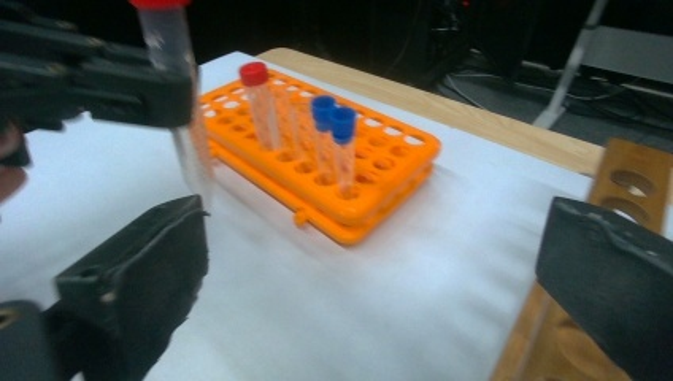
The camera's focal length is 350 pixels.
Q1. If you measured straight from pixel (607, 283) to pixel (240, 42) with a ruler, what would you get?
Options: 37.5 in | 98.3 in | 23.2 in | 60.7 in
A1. 60.7 in

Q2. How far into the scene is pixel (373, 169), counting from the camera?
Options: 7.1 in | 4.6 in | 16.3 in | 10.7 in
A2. 10.7 in

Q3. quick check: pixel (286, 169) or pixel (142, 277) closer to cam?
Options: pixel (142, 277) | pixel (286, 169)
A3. pixel (142, 277)

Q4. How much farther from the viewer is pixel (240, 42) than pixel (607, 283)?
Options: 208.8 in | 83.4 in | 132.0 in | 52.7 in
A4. 52.7 in

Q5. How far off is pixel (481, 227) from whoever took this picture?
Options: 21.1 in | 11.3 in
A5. 11.3 in

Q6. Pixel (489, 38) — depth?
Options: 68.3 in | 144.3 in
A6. 68.3 in

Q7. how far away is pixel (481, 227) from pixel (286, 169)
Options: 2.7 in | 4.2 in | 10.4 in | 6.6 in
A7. 6.6 in

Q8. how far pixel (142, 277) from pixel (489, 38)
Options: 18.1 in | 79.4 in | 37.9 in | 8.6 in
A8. 79.4 in

